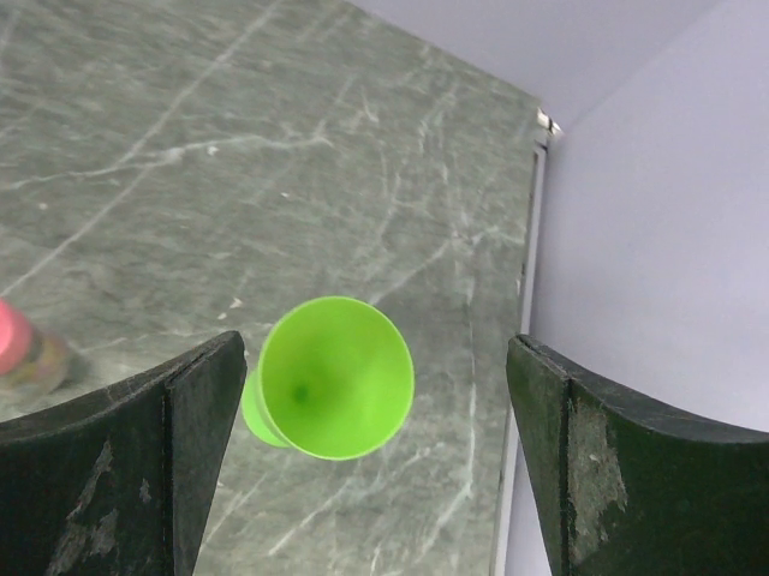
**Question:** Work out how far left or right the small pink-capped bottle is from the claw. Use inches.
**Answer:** Just about 7.9 in left.

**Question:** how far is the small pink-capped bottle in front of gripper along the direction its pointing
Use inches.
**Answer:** Roughly 2.2 in.

